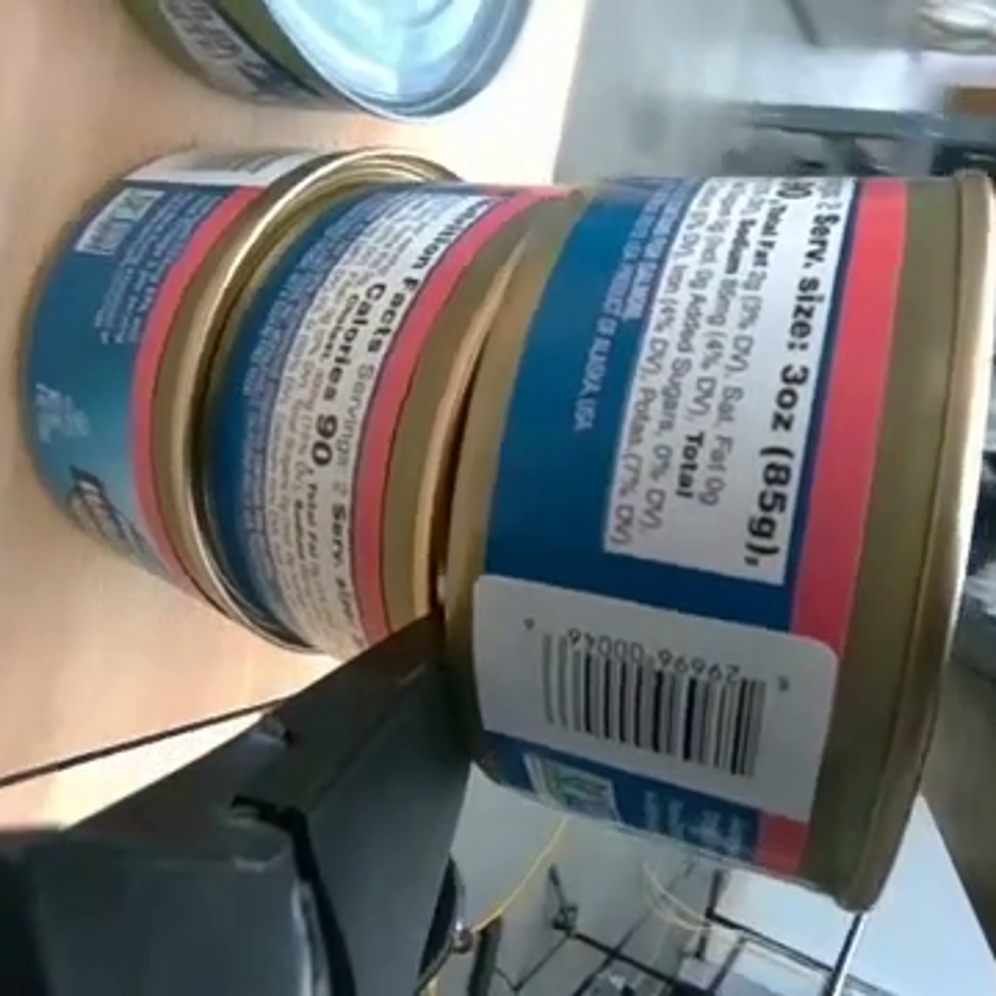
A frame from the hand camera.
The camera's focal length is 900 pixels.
**Question:** Hey, how wide's the tin at pixel <715, 482>?
**Answer:** Around 2.0 inches.

**Question:** Whats the length of the tin at pixel <715, 482>
**Answer:** Around 2.9 inches.

**Question:** Guess how far the tin at pixel <715, 482> is from the lens.
**Answer:** Around 3.4 inches.

